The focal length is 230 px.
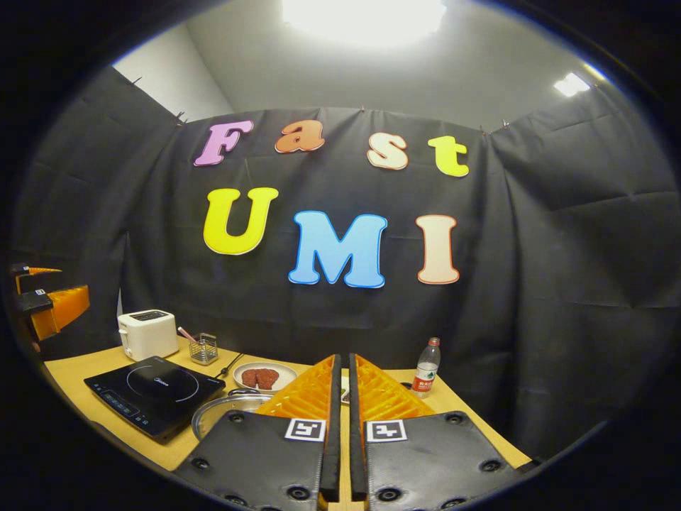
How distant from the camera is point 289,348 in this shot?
0.79 metres

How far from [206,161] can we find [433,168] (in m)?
1.12

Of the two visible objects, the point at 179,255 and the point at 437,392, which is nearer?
the point at 437,392

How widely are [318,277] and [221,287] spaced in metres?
0.41

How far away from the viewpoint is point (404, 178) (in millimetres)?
910

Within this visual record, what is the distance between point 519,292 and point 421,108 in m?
2.09

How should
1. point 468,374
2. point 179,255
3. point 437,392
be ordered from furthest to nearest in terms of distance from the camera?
point 179,255
point 468,374
point 437,392

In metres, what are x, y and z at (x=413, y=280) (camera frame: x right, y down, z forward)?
(0.279, 0.108, 0.828)

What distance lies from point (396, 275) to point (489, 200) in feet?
2.04

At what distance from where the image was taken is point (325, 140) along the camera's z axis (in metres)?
0.95

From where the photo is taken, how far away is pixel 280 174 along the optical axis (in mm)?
916

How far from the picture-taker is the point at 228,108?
2.02m

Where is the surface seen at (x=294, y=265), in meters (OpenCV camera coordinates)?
(-0.172, 0.041, 0.844)

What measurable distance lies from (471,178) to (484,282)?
0.57m

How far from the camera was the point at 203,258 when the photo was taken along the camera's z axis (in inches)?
33.53

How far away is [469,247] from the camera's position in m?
0.85

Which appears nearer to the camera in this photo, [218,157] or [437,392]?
[437,392]

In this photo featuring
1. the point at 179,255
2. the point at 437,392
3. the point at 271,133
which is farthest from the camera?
the point at 271,133

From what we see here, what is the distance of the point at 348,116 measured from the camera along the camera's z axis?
984 millimetres

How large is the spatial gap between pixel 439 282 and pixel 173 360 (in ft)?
3.40

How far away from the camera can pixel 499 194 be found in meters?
0.85

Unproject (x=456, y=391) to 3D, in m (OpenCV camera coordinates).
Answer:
(0.505, 0.676, 0.736)

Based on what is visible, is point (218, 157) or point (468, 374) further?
point (218, 157)
